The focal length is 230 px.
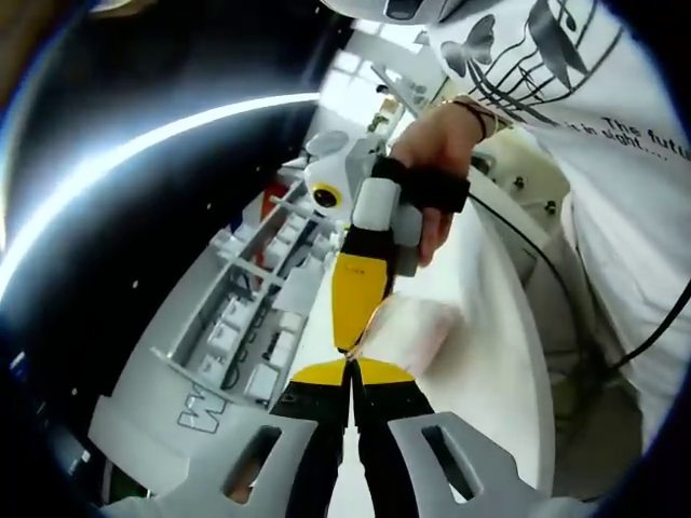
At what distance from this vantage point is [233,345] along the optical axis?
78.33 inches

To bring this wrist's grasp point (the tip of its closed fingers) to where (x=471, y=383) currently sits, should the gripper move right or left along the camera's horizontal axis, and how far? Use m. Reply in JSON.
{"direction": "right", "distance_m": 0.085}

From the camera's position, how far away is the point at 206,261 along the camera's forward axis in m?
3.286

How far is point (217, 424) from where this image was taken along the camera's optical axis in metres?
1.780

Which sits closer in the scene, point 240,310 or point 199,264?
point 240,310

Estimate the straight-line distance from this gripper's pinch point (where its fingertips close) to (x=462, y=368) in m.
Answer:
0.090

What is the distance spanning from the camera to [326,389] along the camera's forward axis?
0.080 metres

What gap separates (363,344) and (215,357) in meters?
2.657

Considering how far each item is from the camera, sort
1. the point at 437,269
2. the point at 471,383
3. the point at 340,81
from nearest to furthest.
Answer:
the point at 471,383 → the point at 437,269 → the point at 340,81

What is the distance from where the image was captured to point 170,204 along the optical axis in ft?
7.572

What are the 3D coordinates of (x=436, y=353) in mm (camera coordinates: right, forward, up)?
(75, 175, -81)

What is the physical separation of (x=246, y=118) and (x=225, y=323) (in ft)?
10.464

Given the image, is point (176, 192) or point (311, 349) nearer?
point (311, 349)

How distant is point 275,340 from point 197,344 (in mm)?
1110

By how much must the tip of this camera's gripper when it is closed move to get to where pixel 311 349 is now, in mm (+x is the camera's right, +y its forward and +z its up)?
(-136, 656, -277)

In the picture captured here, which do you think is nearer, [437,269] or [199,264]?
[437,269]

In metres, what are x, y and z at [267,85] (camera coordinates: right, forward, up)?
(-1.456, 2.990, 3.059)

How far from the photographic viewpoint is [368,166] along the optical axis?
172 mm

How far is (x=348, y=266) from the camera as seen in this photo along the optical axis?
0.411 feet

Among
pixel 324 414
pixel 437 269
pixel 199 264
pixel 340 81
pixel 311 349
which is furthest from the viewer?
pixel 340 81

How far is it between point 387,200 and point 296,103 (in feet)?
17.702

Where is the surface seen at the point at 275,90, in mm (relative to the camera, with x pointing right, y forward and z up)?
(-1393, 3287, 3186)

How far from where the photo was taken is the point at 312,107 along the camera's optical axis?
15.290 ft

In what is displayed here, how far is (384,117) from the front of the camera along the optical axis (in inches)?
127.86

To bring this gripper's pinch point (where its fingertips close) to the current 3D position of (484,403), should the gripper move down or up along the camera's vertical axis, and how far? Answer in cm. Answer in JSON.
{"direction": "down", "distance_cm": 3.8}

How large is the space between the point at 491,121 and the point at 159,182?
3.159 metres

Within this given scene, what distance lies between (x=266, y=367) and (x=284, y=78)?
15.808ft
